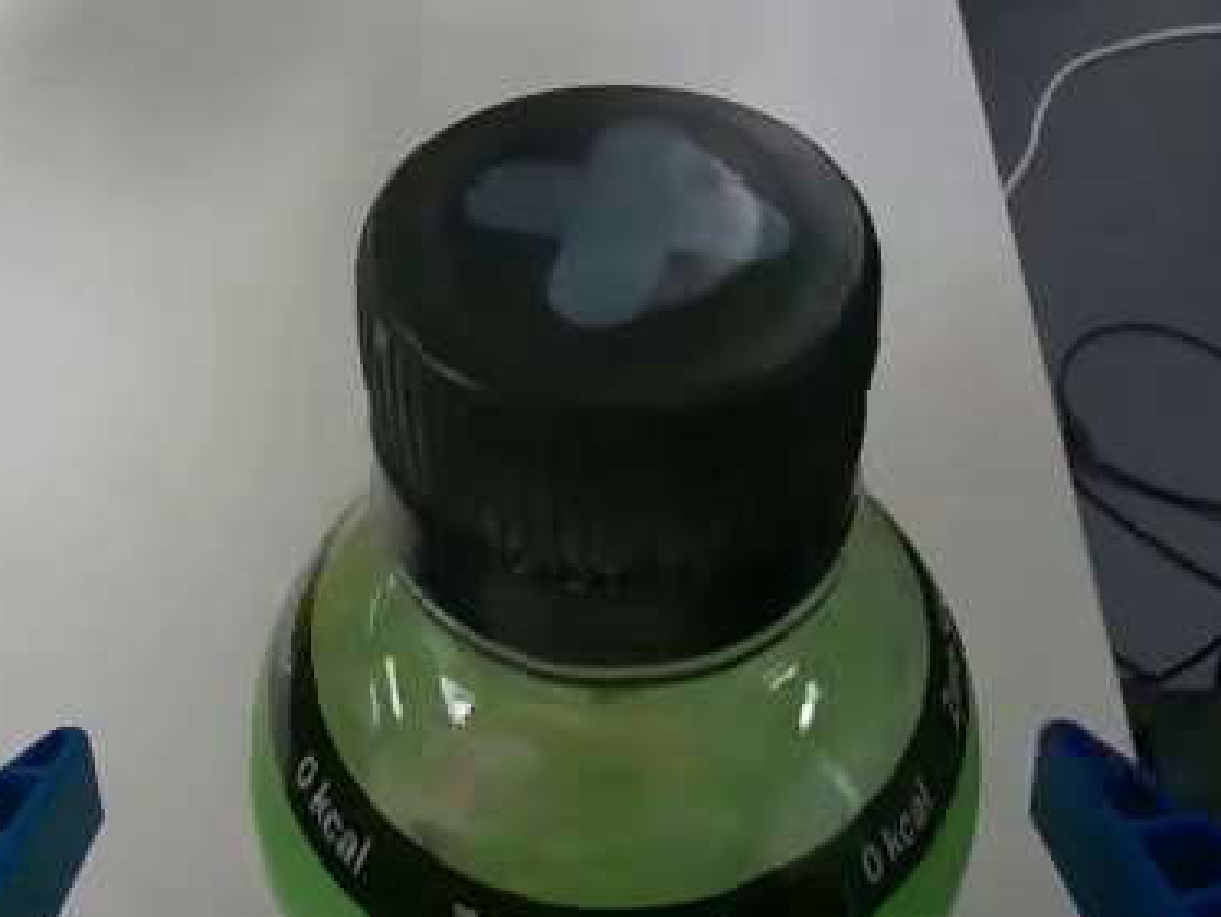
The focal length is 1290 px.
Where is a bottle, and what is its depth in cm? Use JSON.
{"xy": [613, 777], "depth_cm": 8.5}
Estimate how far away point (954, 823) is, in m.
0.10
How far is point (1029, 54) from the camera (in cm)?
183.1
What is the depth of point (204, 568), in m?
0.31
